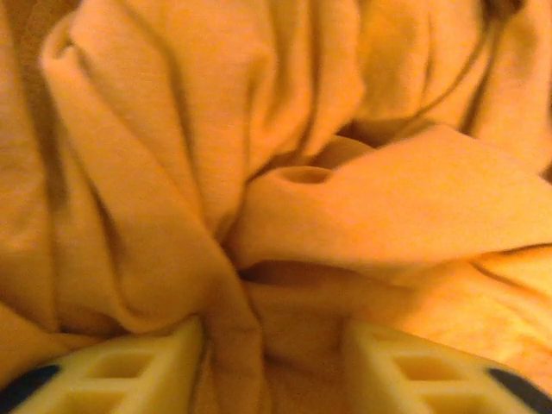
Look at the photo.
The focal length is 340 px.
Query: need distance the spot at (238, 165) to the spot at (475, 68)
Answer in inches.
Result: 2.8 in
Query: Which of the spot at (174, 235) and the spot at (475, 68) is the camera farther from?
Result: the spot at (475, 68)
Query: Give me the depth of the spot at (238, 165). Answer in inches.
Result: 2.9 in
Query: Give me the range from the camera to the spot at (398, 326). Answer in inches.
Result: 3.2 in
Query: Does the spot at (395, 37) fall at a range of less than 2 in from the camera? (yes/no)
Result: no
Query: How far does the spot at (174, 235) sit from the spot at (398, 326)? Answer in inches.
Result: 2.2 in
